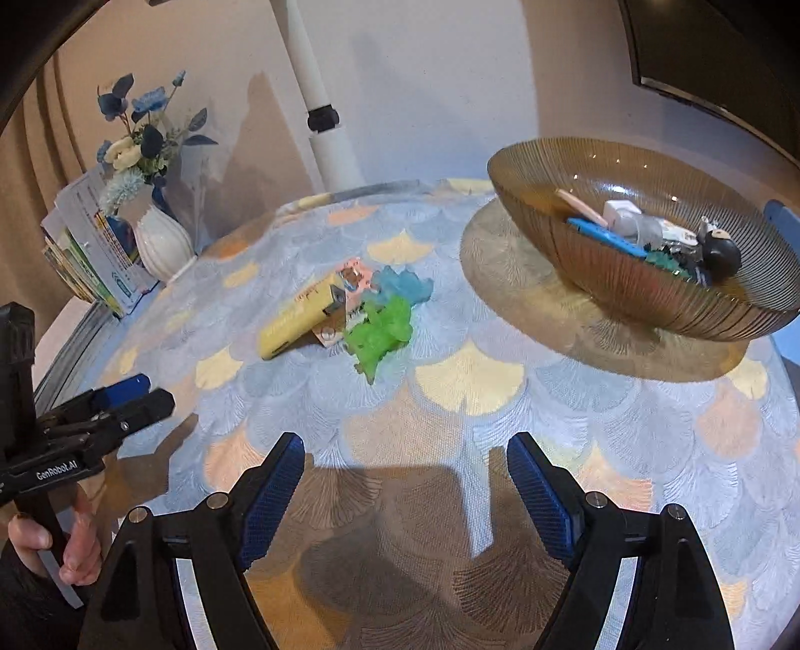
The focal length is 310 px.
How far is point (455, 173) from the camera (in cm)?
35.6
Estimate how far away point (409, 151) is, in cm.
34.3
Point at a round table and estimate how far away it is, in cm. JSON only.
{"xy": [470, 380], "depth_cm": 15.5}
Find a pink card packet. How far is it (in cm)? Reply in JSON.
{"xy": [358, 278], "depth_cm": 20.1}
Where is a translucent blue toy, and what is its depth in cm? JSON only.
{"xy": [403, 288], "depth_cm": 19.1}
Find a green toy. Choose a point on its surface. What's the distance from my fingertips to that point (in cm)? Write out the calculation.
Where the fingertips would meet: pixel (406, 438), depth ≈ 12.9 cm
Green toy: pixel (383, 330), depth ≈ 17.4 cm
Ahead = object depth - fingertip depth = 17.4 - 12.9 = 4.5 cm
Right of the fingertips ≈ -1.3 cm
Down from the fingertips ≈ -4.9 cm
Distance = sqrt(ahead^2 + right^2 + down^2) = sqrt(4.5^2 + (-1.3)^2 + (-4.9)^2) = 6.8 cm
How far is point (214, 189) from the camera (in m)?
0.417
